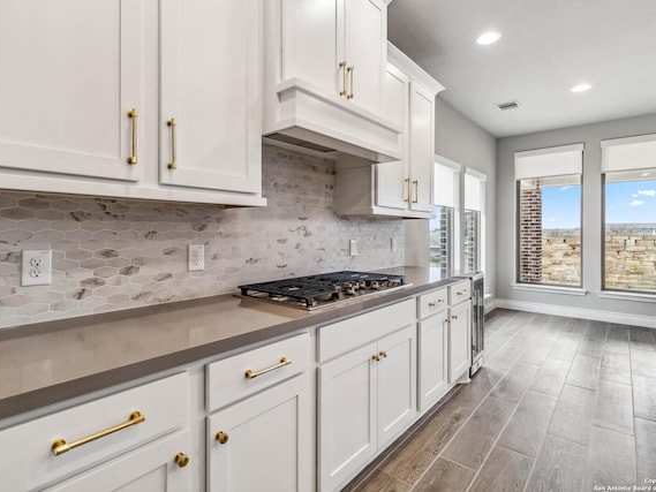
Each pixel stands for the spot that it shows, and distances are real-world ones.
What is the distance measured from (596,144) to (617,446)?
4326 mm

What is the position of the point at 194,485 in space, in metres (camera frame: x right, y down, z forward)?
(-0.39, 0.70, 1.02)

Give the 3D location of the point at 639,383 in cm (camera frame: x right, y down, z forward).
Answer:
(255, 112, 293)

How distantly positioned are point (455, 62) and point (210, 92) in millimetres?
2674

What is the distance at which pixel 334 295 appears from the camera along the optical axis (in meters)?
1.63

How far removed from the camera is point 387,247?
3.12m

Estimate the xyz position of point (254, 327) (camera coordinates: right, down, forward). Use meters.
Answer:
(-0.25, 0.28, 1.19)

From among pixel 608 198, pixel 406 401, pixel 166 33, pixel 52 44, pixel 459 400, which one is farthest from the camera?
pixel 608 198

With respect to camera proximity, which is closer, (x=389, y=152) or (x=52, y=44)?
(x=52, y=44)

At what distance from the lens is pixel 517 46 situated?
294 cm

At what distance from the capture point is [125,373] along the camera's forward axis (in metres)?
0.84

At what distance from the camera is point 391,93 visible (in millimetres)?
2437

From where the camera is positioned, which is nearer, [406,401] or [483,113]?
[406,401]

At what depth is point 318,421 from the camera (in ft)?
4.71

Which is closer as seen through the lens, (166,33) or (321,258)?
(166,33)

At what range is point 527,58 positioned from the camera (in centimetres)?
313

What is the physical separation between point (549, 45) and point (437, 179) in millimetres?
1536

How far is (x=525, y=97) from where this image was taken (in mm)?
4019

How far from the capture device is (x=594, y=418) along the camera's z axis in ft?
7.79

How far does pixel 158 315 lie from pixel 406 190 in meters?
1.93

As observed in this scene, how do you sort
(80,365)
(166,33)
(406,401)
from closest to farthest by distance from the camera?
1. (80,365)
2. (166,33)
3. (406,401)

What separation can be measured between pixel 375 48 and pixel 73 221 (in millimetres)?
1840

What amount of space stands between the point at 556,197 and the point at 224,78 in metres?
5.49
